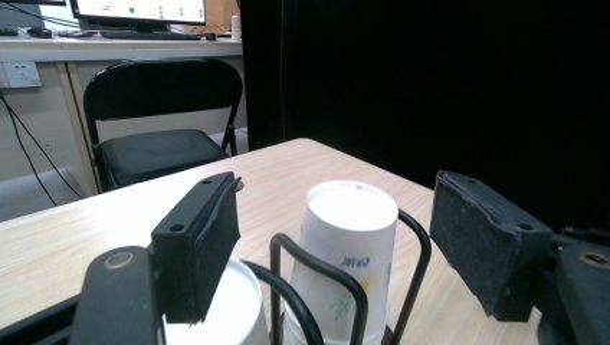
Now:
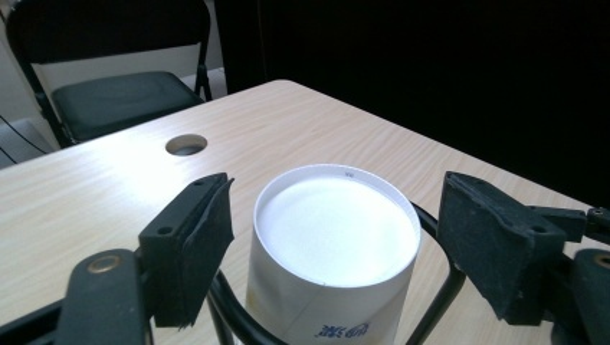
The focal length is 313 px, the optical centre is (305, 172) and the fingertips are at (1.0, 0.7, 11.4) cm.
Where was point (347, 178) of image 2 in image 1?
[357, 190]
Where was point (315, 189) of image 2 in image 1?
[332, 194]
